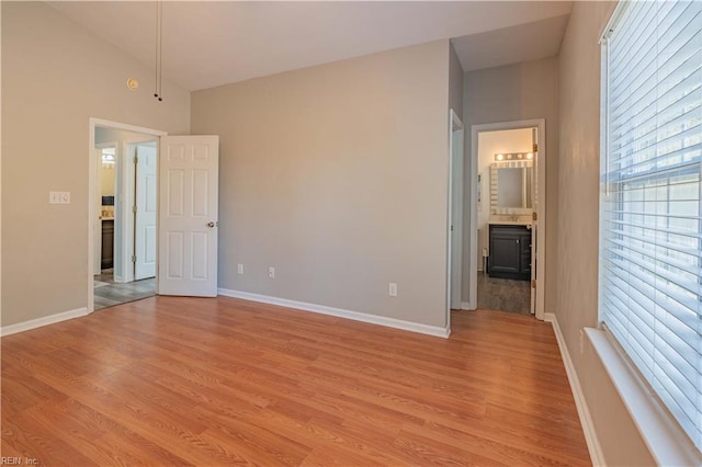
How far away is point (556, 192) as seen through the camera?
3436 mm

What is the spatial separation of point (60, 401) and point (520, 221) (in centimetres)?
592

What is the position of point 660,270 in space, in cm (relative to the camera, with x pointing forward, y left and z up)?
(106, -95, -11)

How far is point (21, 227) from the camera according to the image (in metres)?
3.14

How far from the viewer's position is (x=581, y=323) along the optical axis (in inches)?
80.4

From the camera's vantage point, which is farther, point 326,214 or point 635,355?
point 326,214

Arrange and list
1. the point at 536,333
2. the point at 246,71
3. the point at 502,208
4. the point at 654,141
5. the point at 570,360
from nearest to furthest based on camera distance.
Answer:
the point at 654,141 < the point at 570,360 < the point at 536,333 < the point at 246,71 < the point at 502,208

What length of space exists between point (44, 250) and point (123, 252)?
1895 millimetres

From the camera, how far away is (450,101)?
3.11m

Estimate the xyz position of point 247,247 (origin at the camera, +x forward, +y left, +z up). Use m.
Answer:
(4.24, 1.27, -0.17)

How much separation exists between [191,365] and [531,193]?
5703 millimetres

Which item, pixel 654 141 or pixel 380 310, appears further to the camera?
pixel 380 310

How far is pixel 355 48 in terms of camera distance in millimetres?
3314

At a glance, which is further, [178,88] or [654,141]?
[178,88]

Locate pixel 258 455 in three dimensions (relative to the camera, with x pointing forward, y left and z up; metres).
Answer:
(1.59, 0.43, -1.02)

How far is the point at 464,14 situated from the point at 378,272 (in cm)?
230

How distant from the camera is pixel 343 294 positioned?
359cm

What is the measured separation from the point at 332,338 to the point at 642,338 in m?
2.23

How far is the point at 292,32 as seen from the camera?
127 inches

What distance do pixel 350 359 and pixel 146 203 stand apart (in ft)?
14.1

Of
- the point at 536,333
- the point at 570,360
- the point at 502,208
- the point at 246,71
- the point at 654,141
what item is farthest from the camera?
the point at 502,208

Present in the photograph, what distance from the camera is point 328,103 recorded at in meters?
3.62

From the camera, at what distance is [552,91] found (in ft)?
11.3
